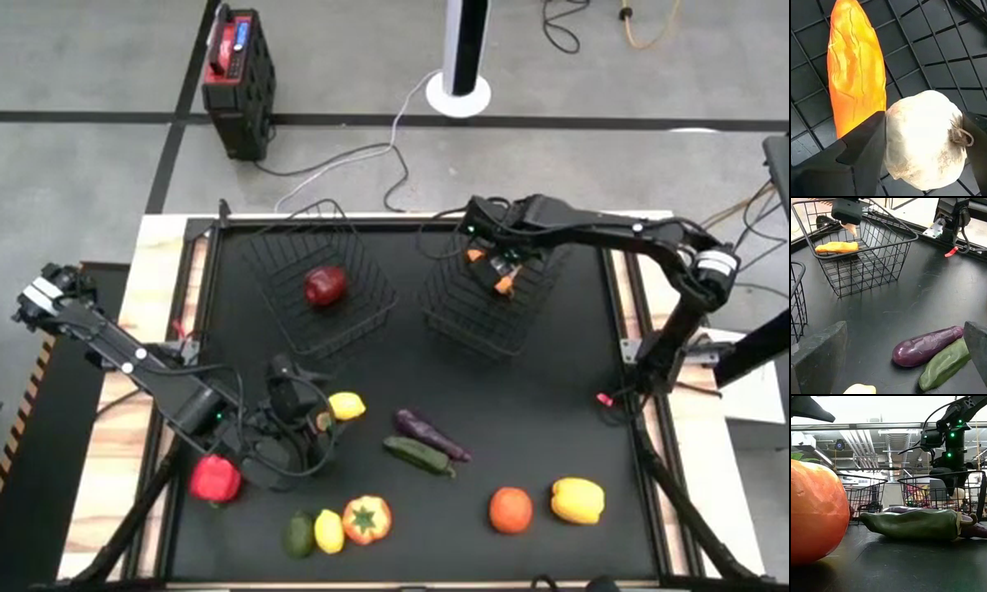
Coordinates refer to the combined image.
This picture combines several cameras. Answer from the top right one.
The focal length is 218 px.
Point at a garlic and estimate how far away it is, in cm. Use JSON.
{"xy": [925, 139], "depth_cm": 10.1}
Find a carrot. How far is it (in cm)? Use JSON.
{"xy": [853, 70], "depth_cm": 15.8}
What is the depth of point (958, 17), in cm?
22.4
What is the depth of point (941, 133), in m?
0.103
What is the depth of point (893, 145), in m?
0.104
